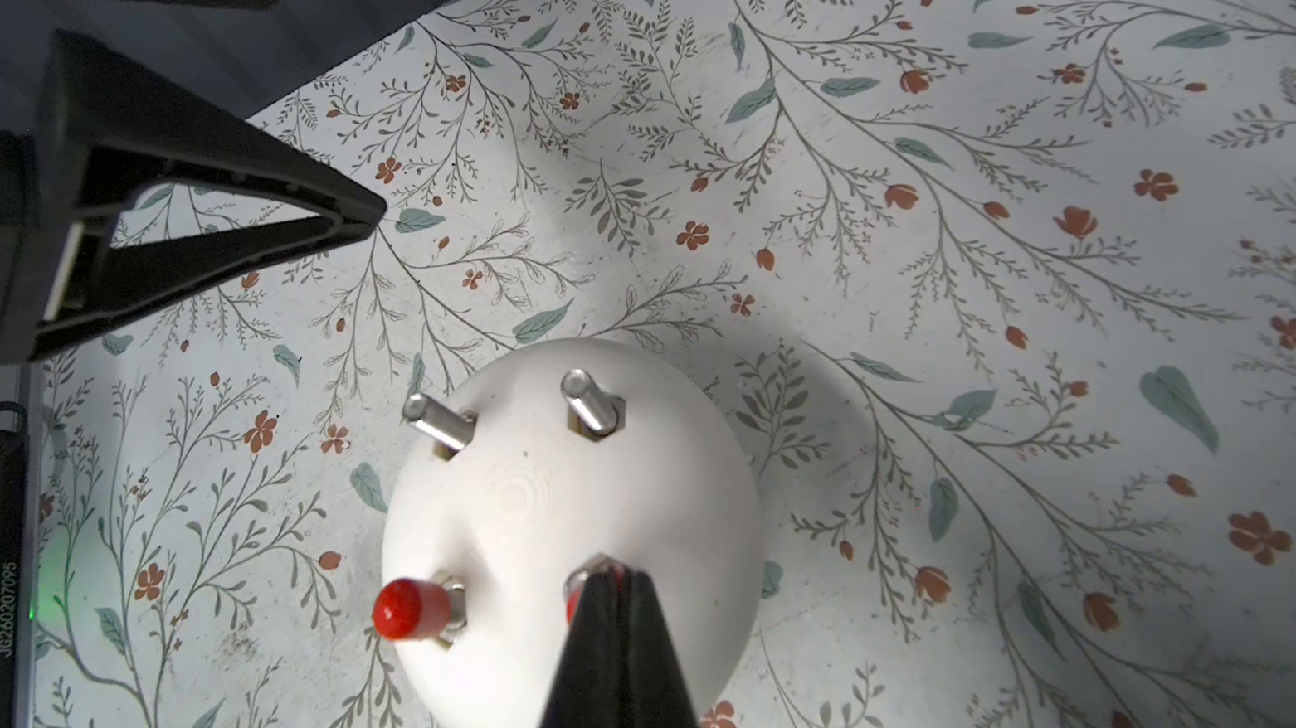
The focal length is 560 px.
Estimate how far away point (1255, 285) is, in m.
0.230
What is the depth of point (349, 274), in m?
0.328
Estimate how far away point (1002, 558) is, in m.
0.207
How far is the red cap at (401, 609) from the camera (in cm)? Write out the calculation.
True span ≈ 1.5 cm
Opposite edges: (373, 609), (450, 609)
Span in the image = 450 - 373 = 77 px
Depth = focal length × true span / span in the image = 560 × 1.5 / 77 = 10.9 cm
